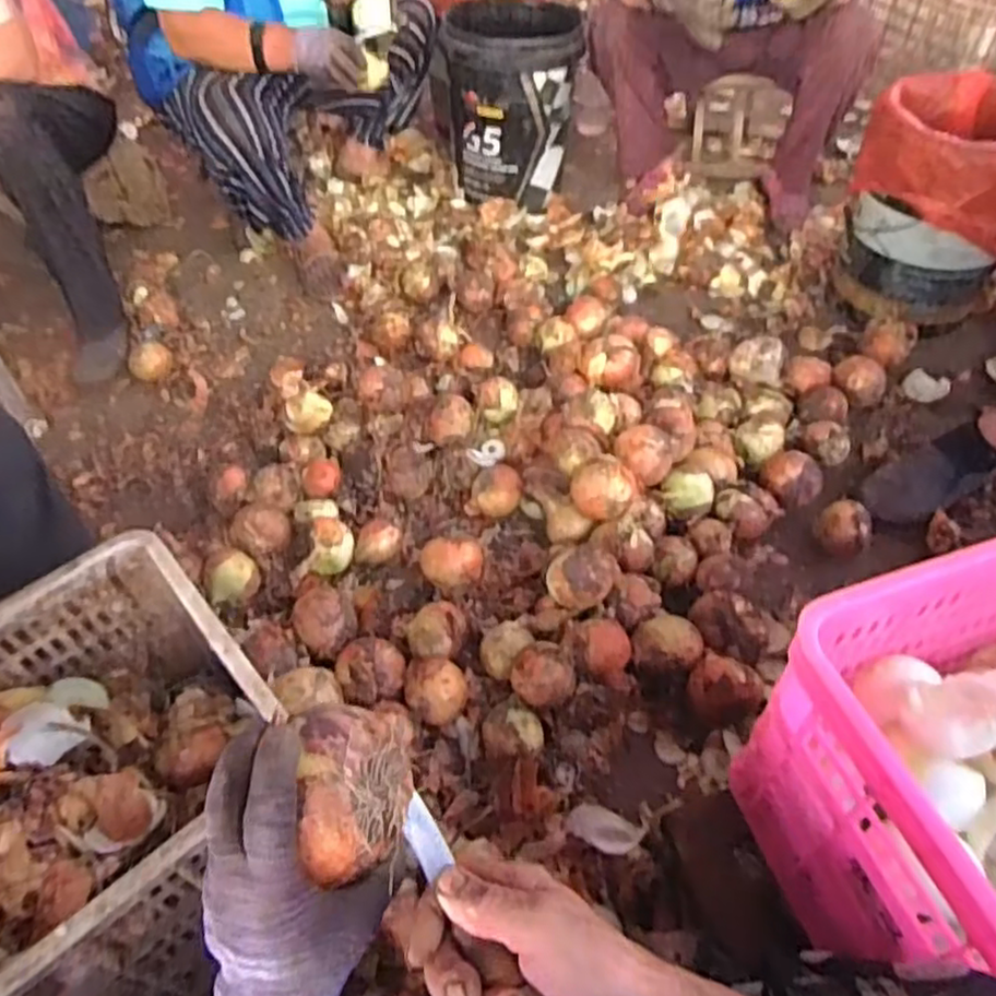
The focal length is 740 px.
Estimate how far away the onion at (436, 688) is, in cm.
91.7
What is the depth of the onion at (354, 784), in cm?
39.4
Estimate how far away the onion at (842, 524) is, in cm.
107.2
